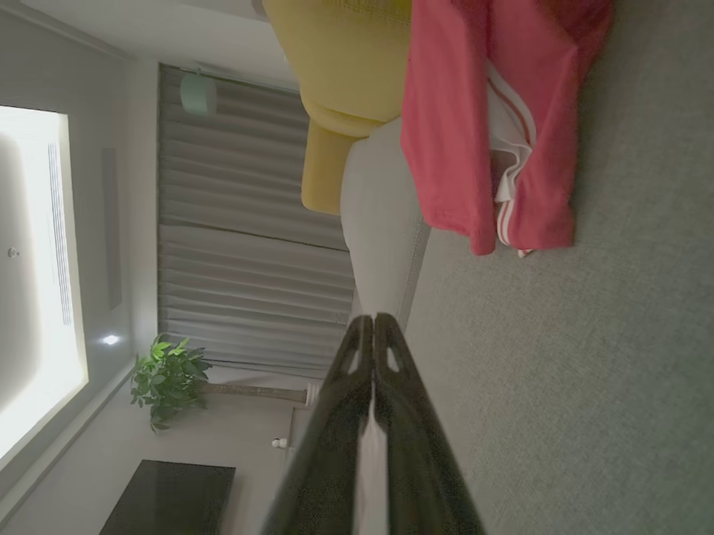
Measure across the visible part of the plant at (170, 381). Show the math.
Real size ~ 76.1 cm
Endpoints: (164, 429), (175, 346)
Size in pixels = sqrt((175 - 164)**2 + (429 - 346)**2) = 84 px
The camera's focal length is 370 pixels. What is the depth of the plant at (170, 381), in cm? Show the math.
Distance from the camera = focal length * real size / size in pixels = 370 * 76.1 / 84 = 335.2 cm
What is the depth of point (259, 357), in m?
4.350
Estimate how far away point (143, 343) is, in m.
4.009
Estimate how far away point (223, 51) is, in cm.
229.5
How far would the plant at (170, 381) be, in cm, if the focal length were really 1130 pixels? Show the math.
Distance from the camera = focal length * real size / size in pixels = 1130 * 76.1 / 84 = 1023.7 cm
